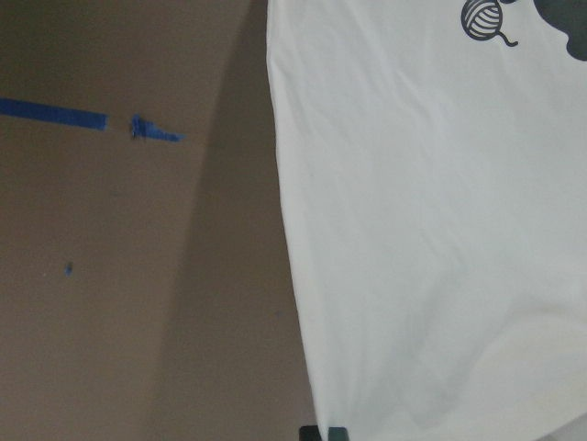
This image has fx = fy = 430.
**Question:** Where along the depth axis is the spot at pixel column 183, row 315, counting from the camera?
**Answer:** approx. 29.8 centimeters

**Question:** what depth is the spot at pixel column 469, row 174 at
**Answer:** approx. 30.4 centimeters

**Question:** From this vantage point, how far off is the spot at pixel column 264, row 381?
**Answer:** approx. 31.3 centimeters

